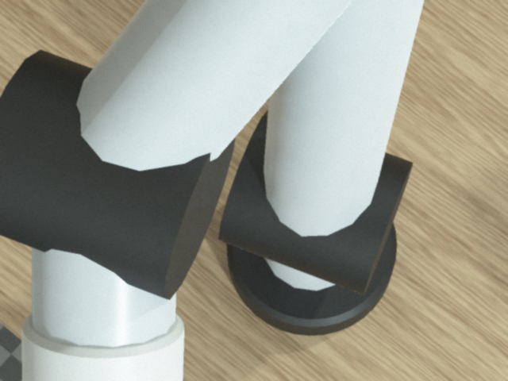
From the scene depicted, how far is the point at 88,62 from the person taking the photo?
1.106 meters

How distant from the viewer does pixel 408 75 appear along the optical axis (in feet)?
3.614

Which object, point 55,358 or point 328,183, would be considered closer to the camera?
point 55,358

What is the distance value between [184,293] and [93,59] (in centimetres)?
18.2

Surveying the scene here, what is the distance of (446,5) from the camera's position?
1118mm

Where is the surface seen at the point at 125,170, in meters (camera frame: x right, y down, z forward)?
(-0.054, -0.009, 0.659)

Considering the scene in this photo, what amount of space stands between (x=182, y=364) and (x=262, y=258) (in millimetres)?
303

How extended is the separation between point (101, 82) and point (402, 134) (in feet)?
1.512

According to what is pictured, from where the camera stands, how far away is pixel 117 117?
2.139 feet

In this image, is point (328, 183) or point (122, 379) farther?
point (328, 183)

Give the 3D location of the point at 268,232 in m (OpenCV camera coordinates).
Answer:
(0.009, 0.024, 0.915)

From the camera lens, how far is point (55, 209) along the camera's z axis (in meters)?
0.667

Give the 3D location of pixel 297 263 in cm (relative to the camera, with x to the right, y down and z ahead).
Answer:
(2.6, 4.3, 92.7)

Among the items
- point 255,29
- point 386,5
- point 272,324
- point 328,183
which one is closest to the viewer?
point 255,29

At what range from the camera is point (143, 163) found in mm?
657

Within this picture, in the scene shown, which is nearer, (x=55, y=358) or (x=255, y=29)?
(x=255, y=29)

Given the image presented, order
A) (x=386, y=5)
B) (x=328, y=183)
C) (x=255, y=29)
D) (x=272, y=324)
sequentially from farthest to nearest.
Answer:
(x=272, y=324), (x=328, y=183), (x=386, y=5), (x=255, y=29)

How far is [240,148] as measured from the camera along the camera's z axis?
3.561 feet

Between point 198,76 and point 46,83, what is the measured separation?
81mm

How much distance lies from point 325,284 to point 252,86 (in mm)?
391

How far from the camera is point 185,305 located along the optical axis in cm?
105.2

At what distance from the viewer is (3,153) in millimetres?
666

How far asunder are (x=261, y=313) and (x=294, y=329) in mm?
24
